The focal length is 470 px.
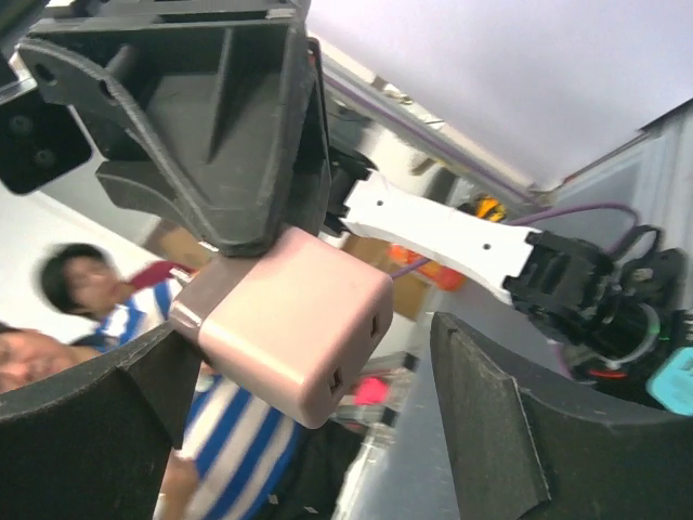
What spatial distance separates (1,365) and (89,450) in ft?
3.326

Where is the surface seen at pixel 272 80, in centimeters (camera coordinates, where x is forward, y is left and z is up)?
(15.4, 2.4, 5.9)

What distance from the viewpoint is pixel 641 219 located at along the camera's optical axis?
546 mm

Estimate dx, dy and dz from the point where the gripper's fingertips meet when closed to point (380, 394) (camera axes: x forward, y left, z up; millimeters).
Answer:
(781, -77, -248)

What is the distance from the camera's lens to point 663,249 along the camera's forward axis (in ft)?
1.609

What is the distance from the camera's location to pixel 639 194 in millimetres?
572

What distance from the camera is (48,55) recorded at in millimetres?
154

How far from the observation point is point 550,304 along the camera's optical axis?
0.397 m

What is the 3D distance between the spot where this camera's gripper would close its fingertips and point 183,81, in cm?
9.3

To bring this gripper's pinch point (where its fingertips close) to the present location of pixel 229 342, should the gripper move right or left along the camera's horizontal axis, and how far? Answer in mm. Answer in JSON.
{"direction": "left", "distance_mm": 17}

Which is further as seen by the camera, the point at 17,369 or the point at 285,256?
the point at 17,369

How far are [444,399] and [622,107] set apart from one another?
0.634m

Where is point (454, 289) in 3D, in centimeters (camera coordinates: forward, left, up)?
(90.0, -20.6, -5.7)

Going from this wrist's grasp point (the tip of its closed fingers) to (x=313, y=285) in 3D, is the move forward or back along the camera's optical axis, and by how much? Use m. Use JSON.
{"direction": "back", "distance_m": 0.034}

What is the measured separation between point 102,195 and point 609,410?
107.29 inches

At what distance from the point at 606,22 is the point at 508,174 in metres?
0.284

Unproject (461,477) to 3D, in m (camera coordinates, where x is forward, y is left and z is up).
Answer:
(0.111, -0.027, -0.052)

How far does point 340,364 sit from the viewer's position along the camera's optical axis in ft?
0.359

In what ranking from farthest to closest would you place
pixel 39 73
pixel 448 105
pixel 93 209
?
1. pixel 93 209
2. pixel 448 105
3. pixel 39 73

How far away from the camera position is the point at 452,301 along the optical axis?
89.0 centimetres

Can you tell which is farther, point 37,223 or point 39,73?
point 37,223

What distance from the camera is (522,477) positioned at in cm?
7.5

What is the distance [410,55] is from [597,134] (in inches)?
11.29

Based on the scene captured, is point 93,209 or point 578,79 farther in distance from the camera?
point 93,209

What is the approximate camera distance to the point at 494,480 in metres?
0.089

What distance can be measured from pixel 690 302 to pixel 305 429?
0.840m

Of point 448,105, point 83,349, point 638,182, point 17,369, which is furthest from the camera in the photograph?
point 83,349
